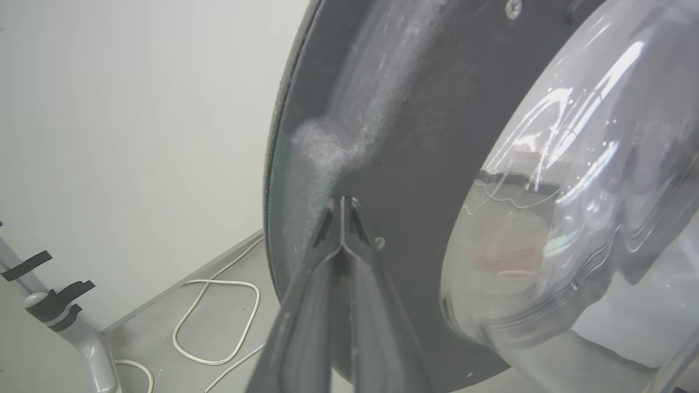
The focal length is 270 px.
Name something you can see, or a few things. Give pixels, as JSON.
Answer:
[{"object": "grey stand leg", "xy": [70, 327]}]

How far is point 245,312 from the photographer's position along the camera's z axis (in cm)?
72.6

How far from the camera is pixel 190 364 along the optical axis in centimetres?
61.9
